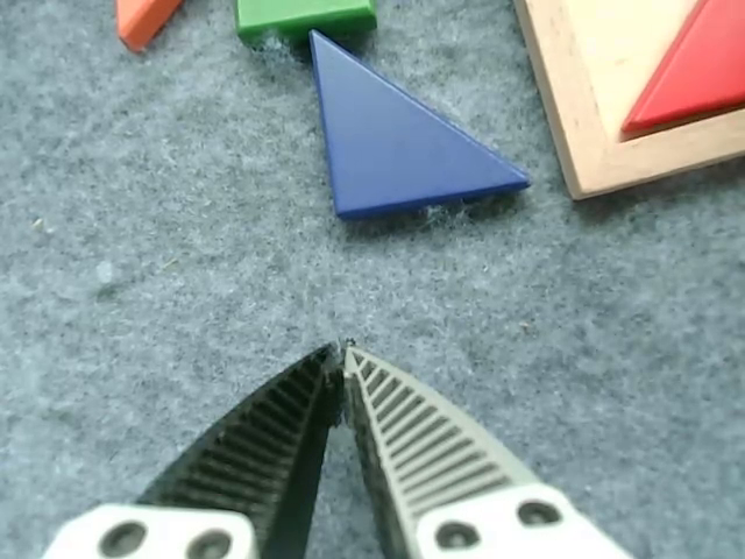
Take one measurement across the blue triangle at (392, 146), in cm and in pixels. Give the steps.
Actual span ≈ 3.3 cm
Edges: (344, 218), (422, 104)
Span in pixels = sqrt((422 - 344)^2 + (218 - 104)^2) = 138 px
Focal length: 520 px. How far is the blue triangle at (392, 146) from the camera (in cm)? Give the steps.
Depth = focal length * actual span / span in pixels = 520 * 3.3 / 138 = 12.4 cm
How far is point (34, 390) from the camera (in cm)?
14.2
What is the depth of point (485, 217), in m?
0.13
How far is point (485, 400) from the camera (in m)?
0.13
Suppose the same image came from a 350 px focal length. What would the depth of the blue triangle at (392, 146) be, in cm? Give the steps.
Depth = focal length * actual span / span in pixels = 350 * 3.3 / 138 = 8.4 cm
